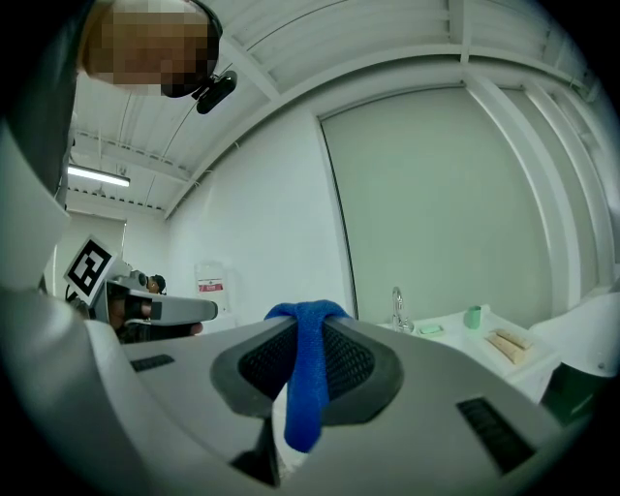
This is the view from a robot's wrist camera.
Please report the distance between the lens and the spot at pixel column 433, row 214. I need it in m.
0.633 metres, roughly.

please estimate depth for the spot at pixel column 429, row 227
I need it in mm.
I'd say 643 millimetres.

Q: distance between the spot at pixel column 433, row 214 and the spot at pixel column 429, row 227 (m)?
Somewhere around 0.072 metres.

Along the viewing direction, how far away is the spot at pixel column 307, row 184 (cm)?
Roughly 81.4 centimetres.

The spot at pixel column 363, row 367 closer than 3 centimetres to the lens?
no

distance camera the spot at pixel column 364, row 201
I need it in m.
The depth is 0.808 metres.

